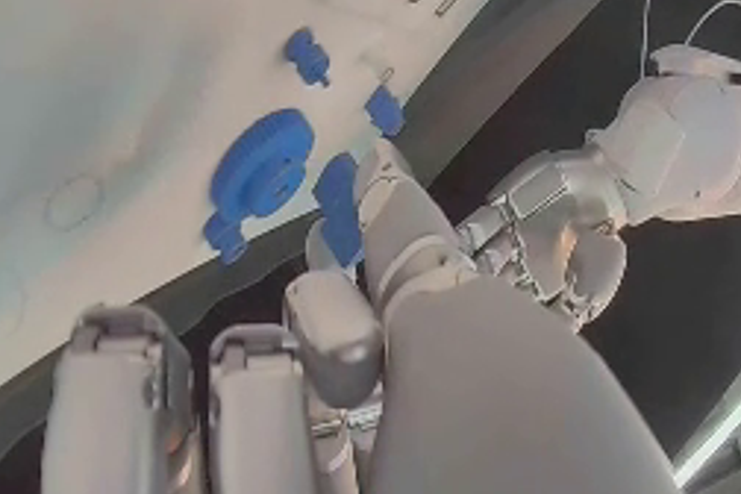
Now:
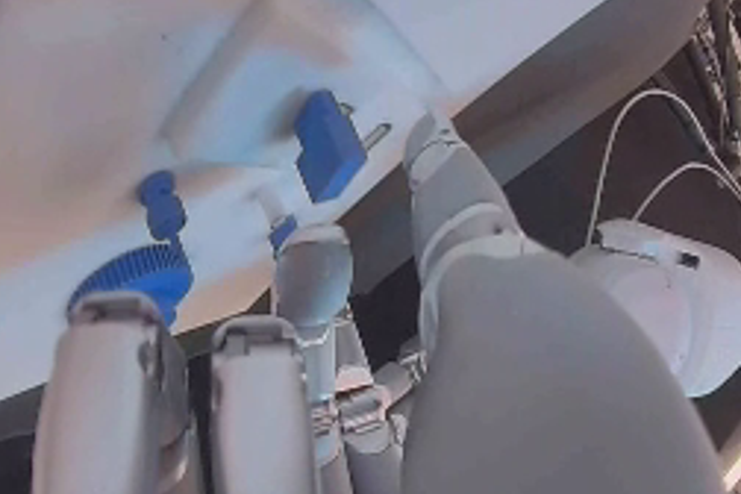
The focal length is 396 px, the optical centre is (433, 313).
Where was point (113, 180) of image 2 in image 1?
[270, 39]
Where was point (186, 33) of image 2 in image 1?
out of view
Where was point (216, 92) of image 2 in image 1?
out of view
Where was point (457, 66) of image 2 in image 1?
out of view
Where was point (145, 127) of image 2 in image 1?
out of view
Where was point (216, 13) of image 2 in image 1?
out of view
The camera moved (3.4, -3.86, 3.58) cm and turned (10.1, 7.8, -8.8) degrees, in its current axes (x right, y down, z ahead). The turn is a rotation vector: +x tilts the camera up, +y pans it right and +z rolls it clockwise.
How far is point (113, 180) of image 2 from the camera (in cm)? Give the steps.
Match in image 1: (270, 39)
Lens distortion: too large to triangulate
Depth ≈ 10.2 cm
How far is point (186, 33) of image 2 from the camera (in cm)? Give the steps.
Match in image 1: out of view, so can't triangulate
Depth ≈ 8.1 cm
